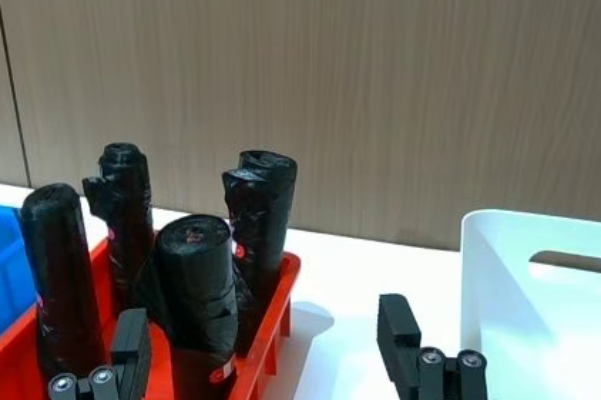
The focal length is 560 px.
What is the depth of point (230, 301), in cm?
33.5
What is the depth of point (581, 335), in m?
0.449
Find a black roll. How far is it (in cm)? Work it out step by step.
Position in the image: (71, 348)
Endpoints: (35, 286), (91, 277)
Apparent size = sqrt((91 - 35)^2 + (286 - 277)^2) = 57 px
Physical size: about 3.7 cm
Depth = focal length * physical size / apparent size = 560 * 3.7 / 57 = 36.4 cm
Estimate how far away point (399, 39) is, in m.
0.547
